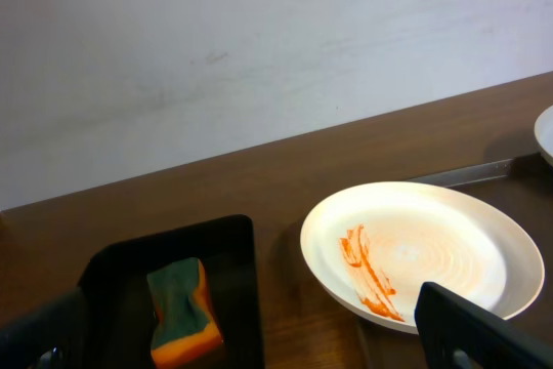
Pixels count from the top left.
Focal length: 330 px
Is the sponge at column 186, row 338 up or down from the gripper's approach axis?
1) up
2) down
2) down
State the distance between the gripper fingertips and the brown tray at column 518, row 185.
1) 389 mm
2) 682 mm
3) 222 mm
1) 389 mm
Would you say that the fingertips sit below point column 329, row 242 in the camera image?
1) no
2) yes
2) yes
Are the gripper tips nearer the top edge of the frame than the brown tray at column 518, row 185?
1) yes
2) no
2) no
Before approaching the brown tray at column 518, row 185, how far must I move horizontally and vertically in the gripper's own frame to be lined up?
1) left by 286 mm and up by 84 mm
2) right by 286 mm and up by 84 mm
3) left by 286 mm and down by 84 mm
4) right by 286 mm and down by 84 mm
4) right by 286 mm and down by 84 mm
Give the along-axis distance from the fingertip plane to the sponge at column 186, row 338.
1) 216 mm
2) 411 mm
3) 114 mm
3) 114 mm
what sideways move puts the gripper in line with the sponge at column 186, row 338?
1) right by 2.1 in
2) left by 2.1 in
2) left by 2.1 in
